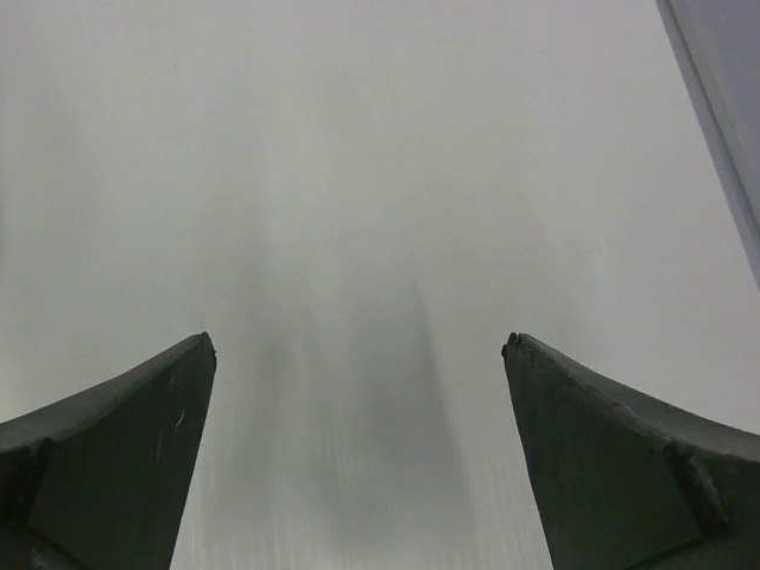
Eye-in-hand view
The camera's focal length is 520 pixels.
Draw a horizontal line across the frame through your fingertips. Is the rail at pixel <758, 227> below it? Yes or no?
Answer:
No.
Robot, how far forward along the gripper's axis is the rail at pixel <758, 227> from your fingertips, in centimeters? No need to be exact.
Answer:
15 cm.
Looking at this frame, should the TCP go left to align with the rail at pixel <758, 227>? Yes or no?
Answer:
No.
